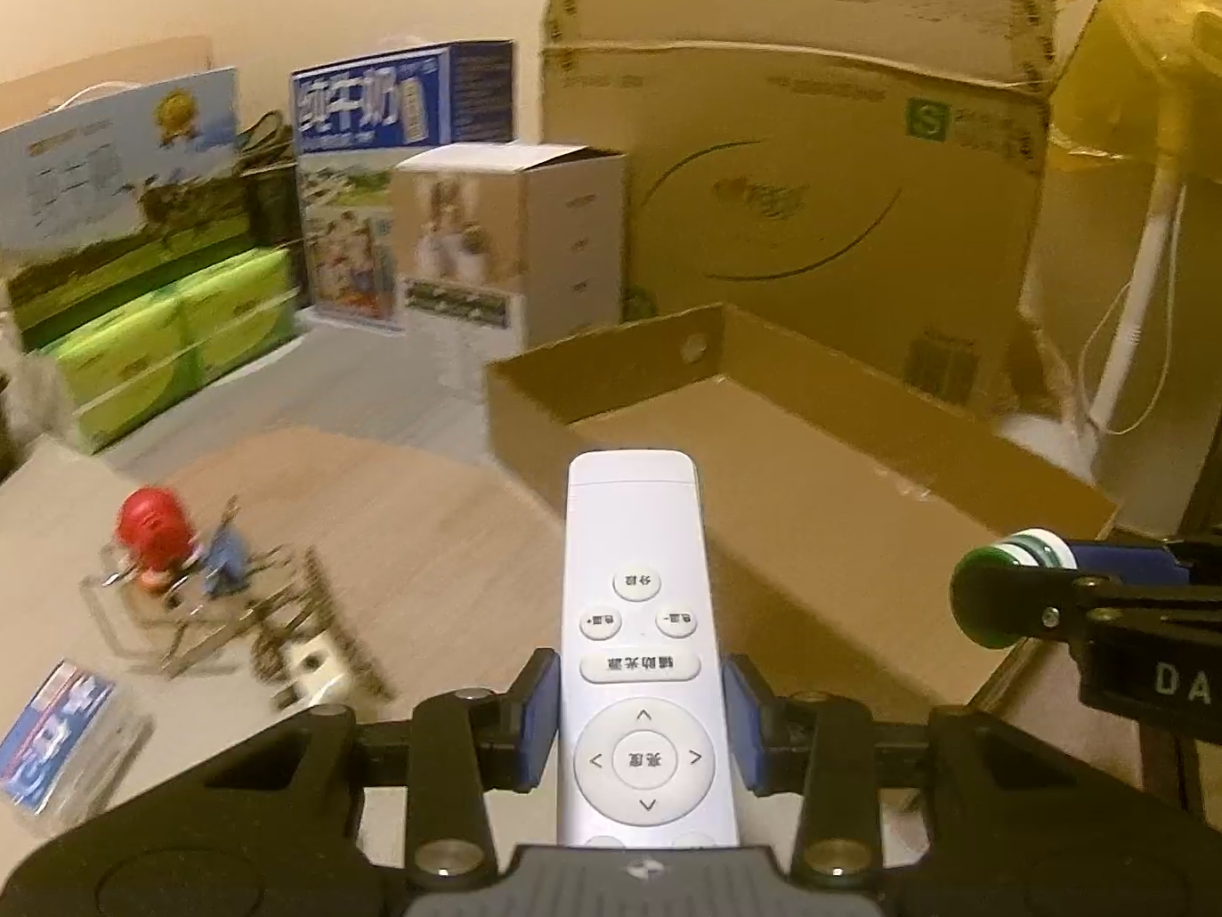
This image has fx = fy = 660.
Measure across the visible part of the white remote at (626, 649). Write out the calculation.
Real span ≈ 3.5 cm
Edge pixels: (561, 649), (717, 649)
Apparent span = 717 − 561 = 156 px
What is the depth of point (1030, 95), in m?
0.326
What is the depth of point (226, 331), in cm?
51.4
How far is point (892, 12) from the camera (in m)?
0.337
